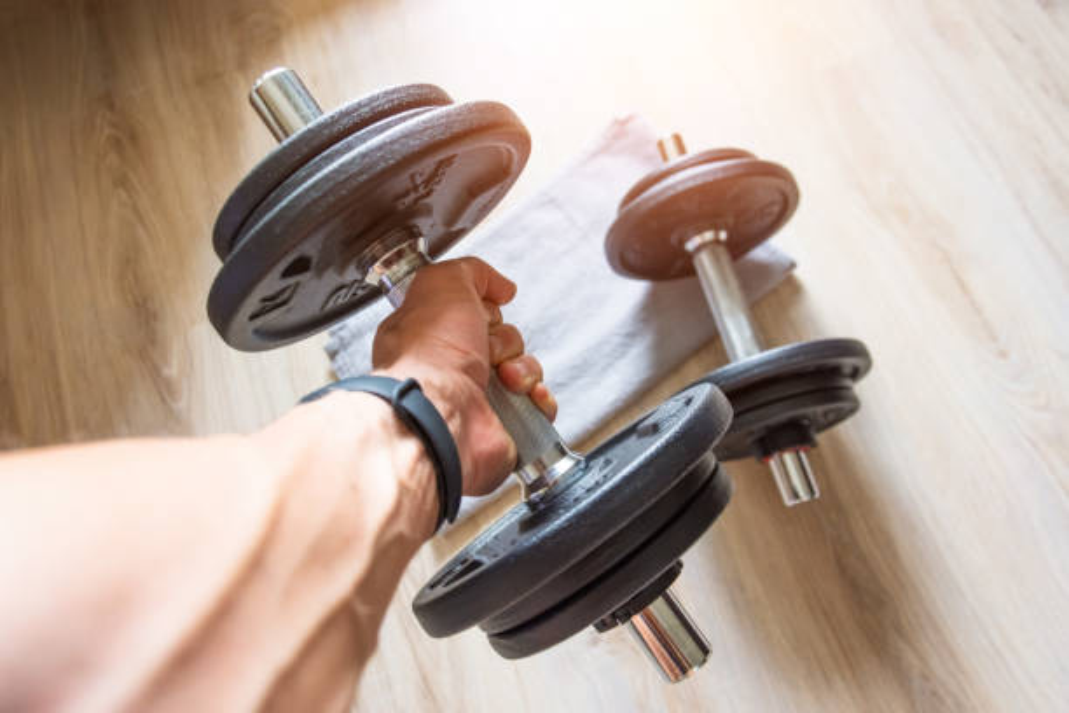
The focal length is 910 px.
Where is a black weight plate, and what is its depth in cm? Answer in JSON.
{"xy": [573, 514], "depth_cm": 41.3}
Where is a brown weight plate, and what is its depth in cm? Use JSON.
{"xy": [365, 221], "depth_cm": 47.7}
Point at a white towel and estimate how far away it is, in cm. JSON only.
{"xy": [586, 290], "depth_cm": 70.6}
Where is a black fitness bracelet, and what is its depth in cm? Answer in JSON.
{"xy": [418, 425], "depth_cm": 42.7}
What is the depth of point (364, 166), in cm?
40.4
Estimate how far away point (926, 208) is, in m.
0.685
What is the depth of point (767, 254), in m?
0.682
